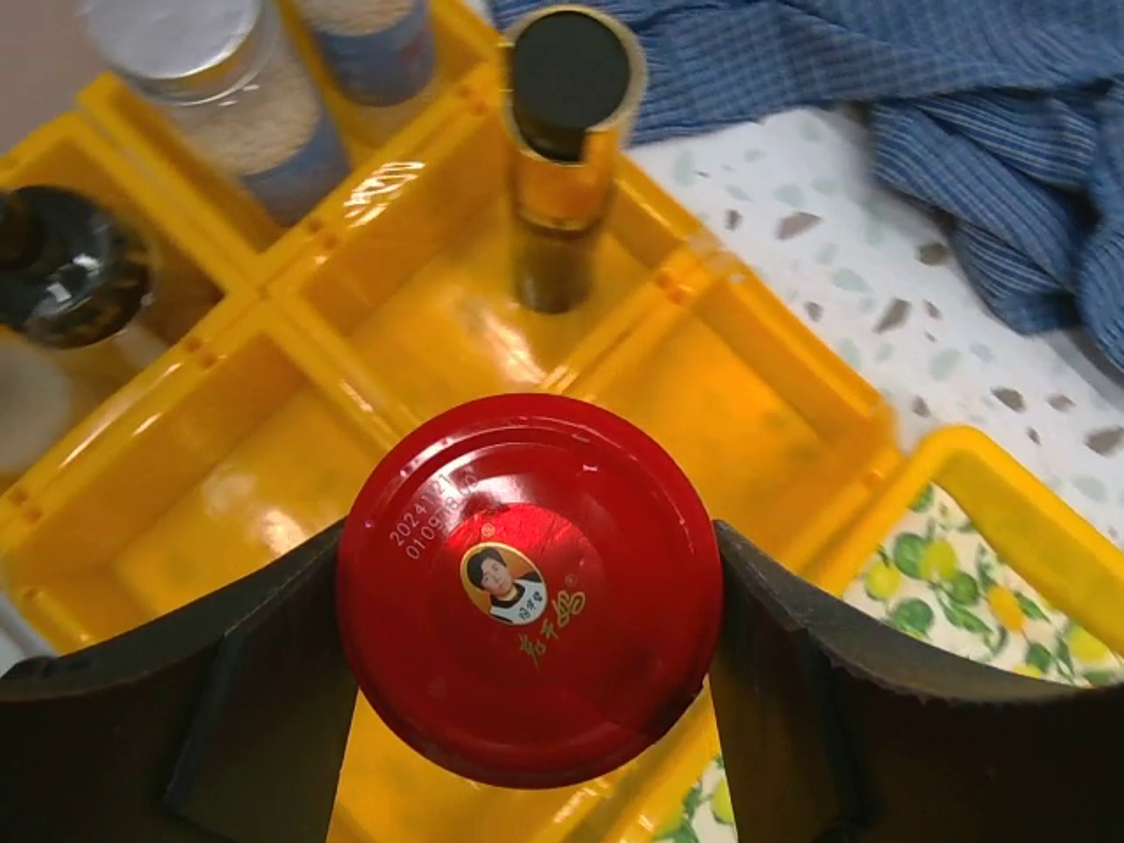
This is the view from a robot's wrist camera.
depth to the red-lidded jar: 4 inches
